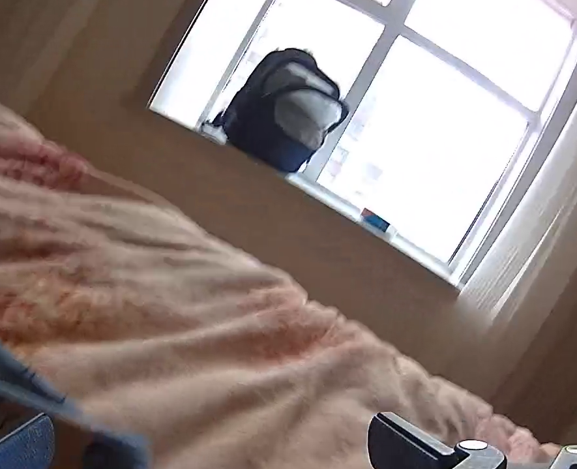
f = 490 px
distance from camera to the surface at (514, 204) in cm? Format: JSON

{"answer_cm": 204}

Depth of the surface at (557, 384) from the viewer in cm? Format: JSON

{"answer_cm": 140}

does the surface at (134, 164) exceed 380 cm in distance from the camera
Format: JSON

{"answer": false}

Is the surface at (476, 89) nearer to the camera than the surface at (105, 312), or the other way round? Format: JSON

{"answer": "surface at (105, 312)"}

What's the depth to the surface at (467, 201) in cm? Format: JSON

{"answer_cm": 227}

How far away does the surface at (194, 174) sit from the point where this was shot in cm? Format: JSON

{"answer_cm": 160}

